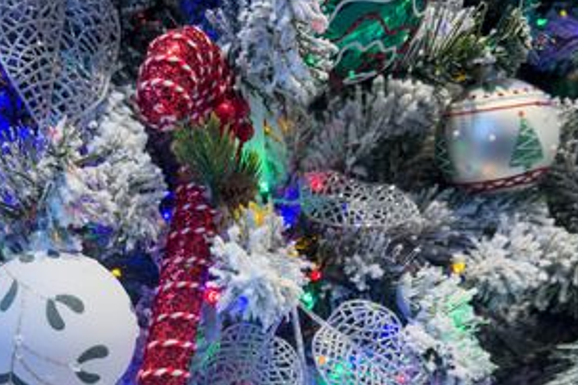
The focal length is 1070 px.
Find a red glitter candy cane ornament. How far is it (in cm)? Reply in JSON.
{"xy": [178, 297], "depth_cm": 51.4}
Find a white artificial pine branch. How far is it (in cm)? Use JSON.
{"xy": [282, 31], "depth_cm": 47.7}
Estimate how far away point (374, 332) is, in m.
0.546
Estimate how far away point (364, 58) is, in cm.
52.6
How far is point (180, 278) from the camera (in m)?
0.518
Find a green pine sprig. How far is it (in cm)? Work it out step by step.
Pixel: (219, 161)
Endpoints: (180, 125), (253, 196)
Apparent size = sqrt((253 - 180)**2 + (196 - 125)**2) = 102 px
Real size ~ 4.8 cm
Distance = focal length * real size / apparent size = 1070 * 4.8 / 102 = 50.4 cm
